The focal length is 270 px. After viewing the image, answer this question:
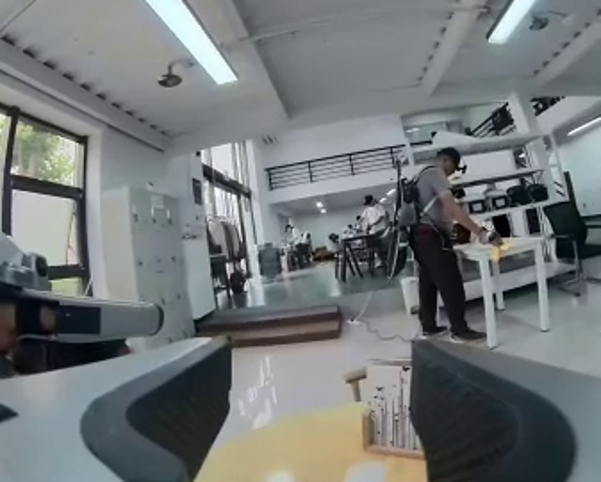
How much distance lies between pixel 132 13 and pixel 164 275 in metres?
2.567

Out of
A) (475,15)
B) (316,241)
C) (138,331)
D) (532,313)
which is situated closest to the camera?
(138,331)

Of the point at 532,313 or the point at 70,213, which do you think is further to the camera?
the point at 70,213

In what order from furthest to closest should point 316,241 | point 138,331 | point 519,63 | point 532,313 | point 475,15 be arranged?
1. point 316,241
2. point 519,63
3. point 532,313
4. point 475,15
5. point 138,331

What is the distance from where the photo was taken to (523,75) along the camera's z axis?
9.033 feet

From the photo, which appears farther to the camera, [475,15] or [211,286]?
[211,286]

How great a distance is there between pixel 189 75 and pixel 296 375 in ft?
10.034

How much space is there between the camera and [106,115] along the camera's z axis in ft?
8.181

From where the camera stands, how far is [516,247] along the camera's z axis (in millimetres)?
1703

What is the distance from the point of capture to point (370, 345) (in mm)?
2460

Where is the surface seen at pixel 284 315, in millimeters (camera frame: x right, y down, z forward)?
(-201, 921, 3310)

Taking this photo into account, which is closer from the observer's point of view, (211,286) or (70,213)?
(70,213)

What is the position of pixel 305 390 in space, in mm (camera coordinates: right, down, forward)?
(32, 1110, 1894)

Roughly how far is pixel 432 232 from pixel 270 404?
174.7 centimetres

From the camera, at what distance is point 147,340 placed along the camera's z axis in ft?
8.060

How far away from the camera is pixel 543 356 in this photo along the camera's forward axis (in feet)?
4.518

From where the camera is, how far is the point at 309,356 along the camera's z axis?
97.91 inches

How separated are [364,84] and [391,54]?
63.6cm

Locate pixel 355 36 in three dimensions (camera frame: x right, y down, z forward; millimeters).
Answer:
(523, -1965, 2128)

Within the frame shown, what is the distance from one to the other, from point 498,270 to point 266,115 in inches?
134.11

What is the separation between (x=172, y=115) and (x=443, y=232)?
136.39 inches

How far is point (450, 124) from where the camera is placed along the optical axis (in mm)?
4489

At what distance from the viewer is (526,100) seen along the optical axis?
276.6cm
